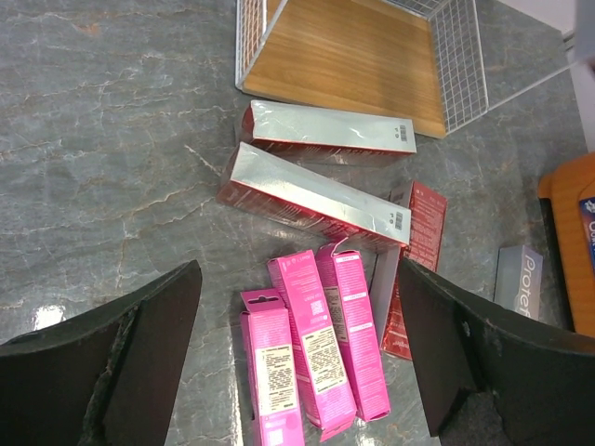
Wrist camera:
The camera is separated from pixel 91,44 by 33.3 cm.
Depth comparison of pixel 43,223 and pixel 525,145: the farther is pixel 525,145.
From the lens, pixel 157,335 is about 10.4 cm away.
Pixel 533,103 sits 64.8 cm from the camera.
Looking through the camera, pixel 97,369 is about 7.4 cm away.
By my estimate, pixel 319,250 is 38.5 cm from the camera.
The 3D distance between pixel 525,145 and pixel 319,250 comes to 45.4 cm.
